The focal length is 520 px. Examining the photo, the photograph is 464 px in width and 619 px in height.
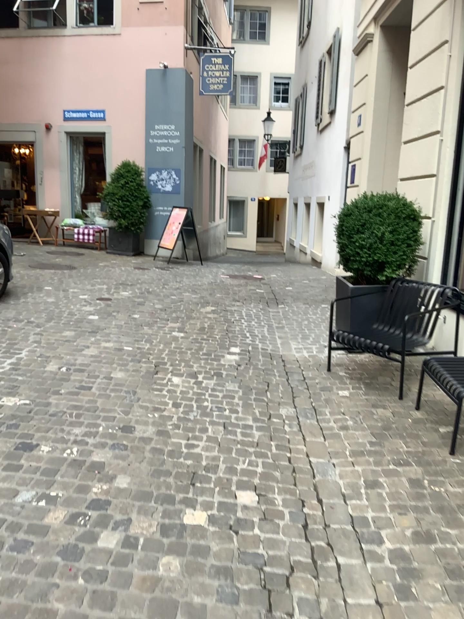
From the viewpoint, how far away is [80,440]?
2.84 meters

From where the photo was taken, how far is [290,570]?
2055 mm

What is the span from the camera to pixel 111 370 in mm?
3867

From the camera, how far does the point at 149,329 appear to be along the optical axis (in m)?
4.94

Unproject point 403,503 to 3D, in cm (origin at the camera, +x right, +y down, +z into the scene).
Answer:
(83, 97, 250)

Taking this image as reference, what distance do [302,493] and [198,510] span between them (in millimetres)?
549

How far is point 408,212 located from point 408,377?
140 cm

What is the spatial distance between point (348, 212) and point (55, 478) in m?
3.29

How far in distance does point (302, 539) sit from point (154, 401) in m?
1.49

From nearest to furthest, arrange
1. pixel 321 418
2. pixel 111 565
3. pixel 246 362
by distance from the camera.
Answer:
pixel 111 565 → pixel 321 418 → pixel 246 362

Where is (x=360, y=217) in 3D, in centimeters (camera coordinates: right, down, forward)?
(113, -74, 452)

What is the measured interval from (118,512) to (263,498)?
70 cm

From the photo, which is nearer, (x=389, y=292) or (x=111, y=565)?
(x=111, y=565)

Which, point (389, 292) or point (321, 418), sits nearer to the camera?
point (321, 418)

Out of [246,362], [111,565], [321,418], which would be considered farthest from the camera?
[246,362]

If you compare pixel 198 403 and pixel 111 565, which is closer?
pixel 111 565

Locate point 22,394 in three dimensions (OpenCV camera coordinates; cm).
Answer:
(-135, 59, 334)

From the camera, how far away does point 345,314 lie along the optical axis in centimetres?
455

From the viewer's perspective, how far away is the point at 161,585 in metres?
1.91

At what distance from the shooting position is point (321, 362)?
4453mm

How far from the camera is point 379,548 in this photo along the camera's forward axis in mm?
2197

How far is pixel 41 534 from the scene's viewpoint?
2096 millimetres

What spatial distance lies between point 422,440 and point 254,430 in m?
1.01
